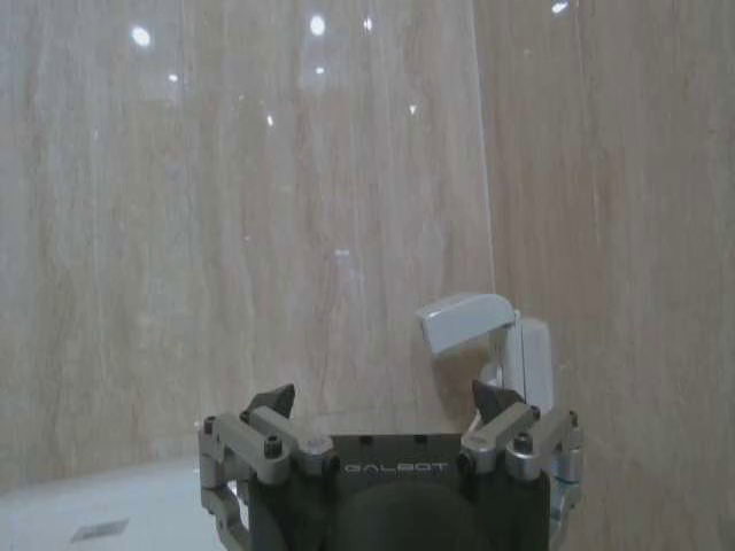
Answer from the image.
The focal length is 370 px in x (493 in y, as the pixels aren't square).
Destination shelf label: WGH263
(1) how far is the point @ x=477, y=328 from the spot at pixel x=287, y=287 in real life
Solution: The straight-line distance between the spot at pixel x=287, y=287 and the point @ x=477, y=328 is 0.294 meters.
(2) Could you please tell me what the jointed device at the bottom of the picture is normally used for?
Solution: Grasping and holding objects.
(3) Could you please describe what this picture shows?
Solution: A robot gripper marked GALBOT faces a shiny beige wall with a marble-like pattern, with a white angular object near the wall and a white surface at the lower left.
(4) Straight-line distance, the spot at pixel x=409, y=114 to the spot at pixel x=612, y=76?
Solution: The real-world distance between the spot at pixel x=409, y=114 and the spot at pixel x=612, y=76 is approximately 0.345 meters.
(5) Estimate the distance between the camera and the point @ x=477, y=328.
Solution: The scene depth at the point @ x=477, y=328 is 0.452 meters.
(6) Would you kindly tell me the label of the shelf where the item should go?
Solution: The item should go to the shelf labelled WGH263.
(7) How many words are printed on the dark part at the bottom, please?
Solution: There is one word printed on it.
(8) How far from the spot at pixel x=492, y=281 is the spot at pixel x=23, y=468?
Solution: As the crow flies, the spot at pixel x=23, y=468 to the spot at pixel x=492, y=281 is 0.741 meters.
